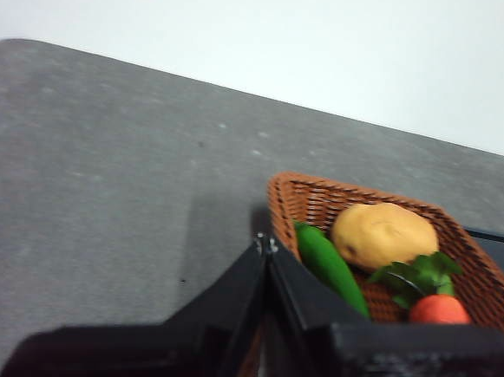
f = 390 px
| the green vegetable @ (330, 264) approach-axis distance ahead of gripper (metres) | 0.146 |
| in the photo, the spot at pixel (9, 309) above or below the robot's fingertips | below |
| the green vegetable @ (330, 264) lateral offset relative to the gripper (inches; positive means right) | 1.9 |
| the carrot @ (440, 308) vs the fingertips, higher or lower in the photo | lower |
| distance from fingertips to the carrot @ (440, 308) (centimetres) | 20.7 |
